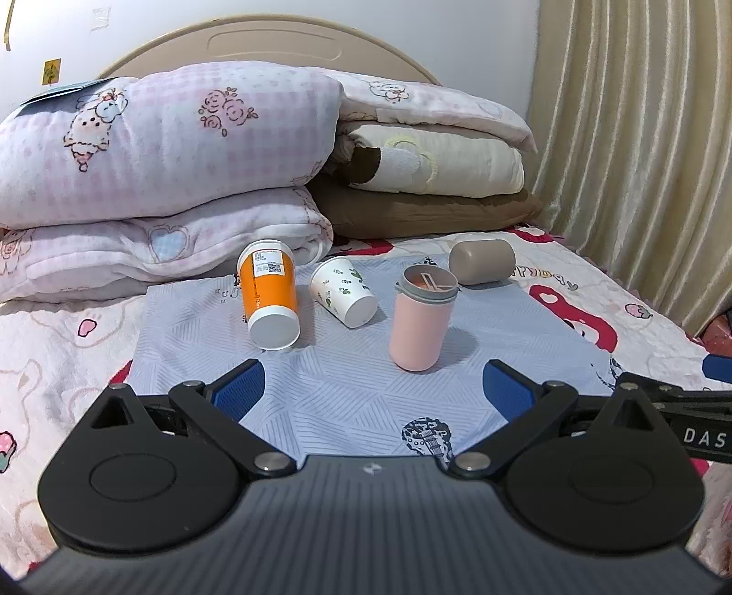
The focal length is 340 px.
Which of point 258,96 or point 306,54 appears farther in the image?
point 306,54

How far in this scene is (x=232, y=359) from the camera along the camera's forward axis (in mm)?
372

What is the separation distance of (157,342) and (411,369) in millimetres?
318

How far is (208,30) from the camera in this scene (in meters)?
0.693

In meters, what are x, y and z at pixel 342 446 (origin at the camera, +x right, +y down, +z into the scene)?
(-0.024, 0.151, 0.292)

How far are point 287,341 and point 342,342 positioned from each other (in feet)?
0.234

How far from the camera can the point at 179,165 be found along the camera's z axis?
40.7 centimetres

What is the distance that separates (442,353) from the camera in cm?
42.3

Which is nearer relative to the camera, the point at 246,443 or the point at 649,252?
the point at 246,443

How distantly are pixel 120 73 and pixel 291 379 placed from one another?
3.252ft

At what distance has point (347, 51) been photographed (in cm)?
88.4

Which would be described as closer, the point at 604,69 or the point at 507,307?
the point at 507,307

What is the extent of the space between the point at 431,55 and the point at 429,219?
74.6 cm

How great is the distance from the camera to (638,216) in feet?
2.737

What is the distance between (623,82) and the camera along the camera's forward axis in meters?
0.800

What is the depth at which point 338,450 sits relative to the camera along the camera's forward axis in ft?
0.940

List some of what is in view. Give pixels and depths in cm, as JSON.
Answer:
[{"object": "taupe cup", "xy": [481, 262], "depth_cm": 55.3}, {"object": "grey-blue cloth", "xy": [347, 393], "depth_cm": 35.1}, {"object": "pink cup", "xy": [421, 322], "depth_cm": 34.9}, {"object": "orange cup", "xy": [269, 295], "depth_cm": 38.1}, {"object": "white printed paper cup", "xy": [343, 298], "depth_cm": 43.0}]

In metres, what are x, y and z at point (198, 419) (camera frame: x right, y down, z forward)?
(-0.042, 0.033, 0.072)
